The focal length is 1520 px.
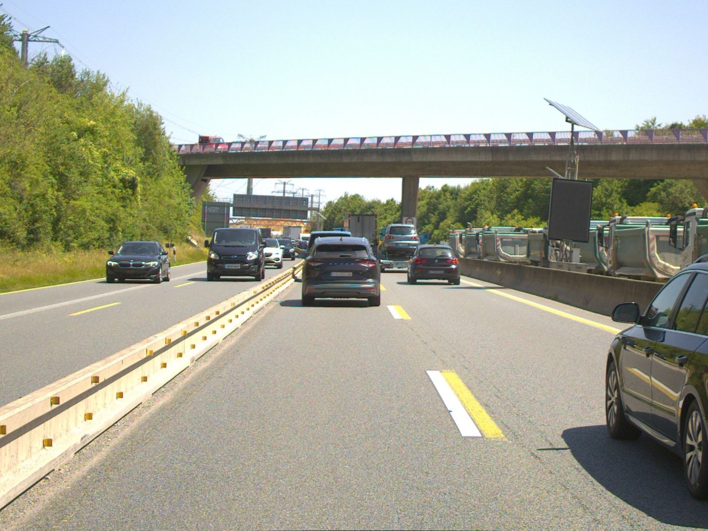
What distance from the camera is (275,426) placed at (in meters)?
12.3

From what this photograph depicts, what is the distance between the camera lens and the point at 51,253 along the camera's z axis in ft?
198

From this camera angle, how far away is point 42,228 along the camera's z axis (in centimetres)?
6309

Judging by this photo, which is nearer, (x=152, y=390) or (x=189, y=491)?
(x=189, y=491)

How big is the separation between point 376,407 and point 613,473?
4177mm

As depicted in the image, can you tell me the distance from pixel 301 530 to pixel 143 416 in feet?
16.5

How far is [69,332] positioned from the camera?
23.5m

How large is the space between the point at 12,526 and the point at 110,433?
130 inches

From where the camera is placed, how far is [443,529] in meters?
8.04

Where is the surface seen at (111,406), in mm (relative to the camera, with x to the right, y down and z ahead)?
(-1876, 1089, 11765)

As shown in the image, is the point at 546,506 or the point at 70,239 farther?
the point at 70,239

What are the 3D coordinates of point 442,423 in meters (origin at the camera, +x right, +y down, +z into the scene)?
(0.75, 1.31, 12.72)

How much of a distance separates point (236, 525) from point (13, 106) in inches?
2372

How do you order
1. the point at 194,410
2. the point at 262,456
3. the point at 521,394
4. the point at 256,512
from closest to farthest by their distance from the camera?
the point at 256,512, the point at 262,456, the point at 194,410, the point at 521,394

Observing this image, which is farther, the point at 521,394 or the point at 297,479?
the point at 521,394

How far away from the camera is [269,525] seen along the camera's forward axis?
8.09 meters

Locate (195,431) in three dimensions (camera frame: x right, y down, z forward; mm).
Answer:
(-1248, 1301, 11972)

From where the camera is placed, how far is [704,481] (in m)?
9.53

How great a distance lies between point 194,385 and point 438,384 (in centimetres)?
258

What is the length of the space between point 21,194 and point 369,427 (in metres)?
44.4

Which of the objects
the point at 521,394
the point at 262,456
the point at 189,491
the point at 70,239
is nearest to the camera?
the point at 189,491

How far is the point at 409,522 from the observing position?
822 cm

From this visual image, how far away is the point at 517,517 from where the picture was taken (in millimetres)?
8348
